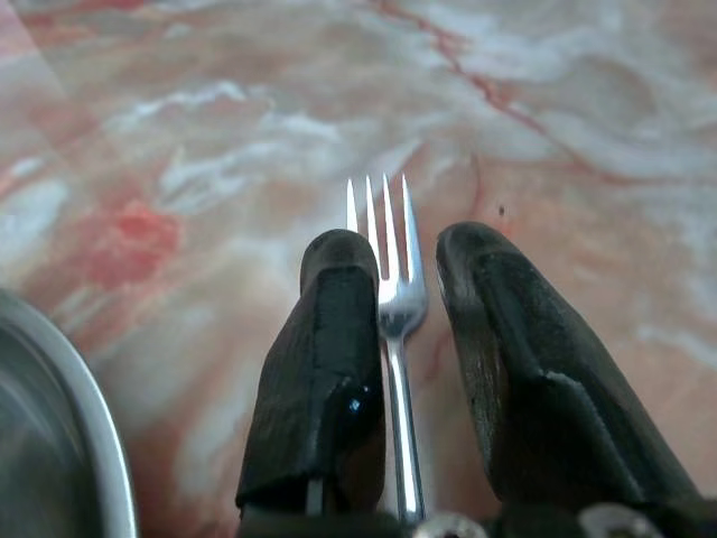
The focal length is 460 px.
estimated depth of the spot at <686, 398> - 115 millimetres
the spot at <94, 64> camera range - 281 millimetres
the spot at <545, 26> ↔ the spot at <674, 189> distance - 147 millimetres
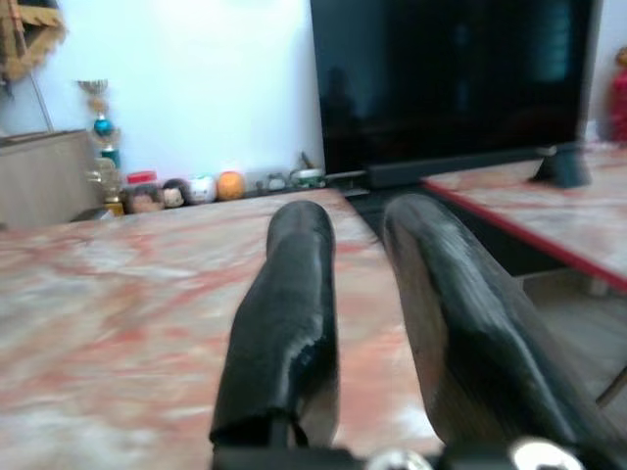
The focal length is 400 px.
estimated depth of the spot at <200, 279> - 539 millimetres
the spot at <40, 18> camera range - 1314 millimetres
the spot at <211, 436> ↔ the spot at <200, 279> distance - 495 millimetres
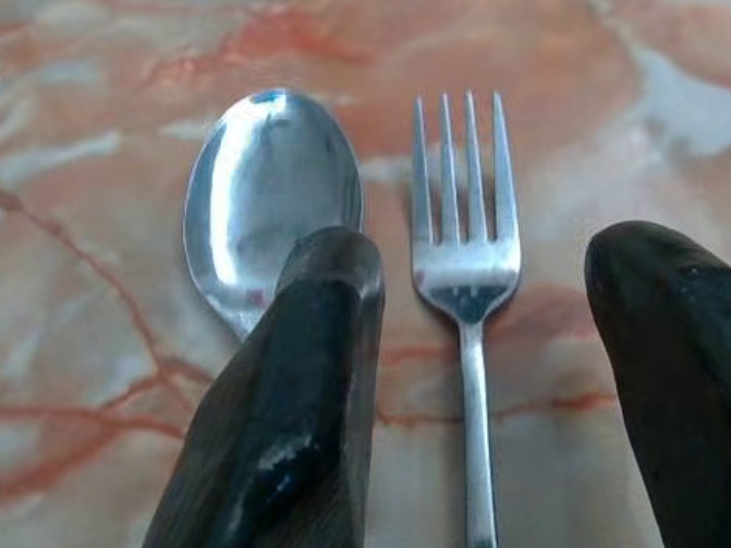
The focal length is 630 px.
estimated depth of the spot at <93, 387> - 139 millimetres
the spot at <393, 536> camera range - 111 millimetres
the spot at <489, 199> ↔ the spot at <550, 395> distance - 50 millimetres
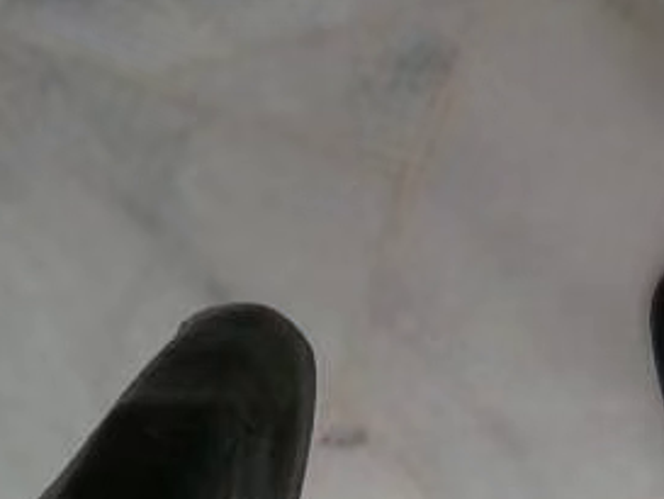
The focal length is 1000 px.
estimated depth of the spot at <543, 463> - 627 millimetres
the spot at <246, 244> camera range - 691 millimetres
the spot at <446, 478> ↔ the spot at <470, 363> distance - 79 millimetres
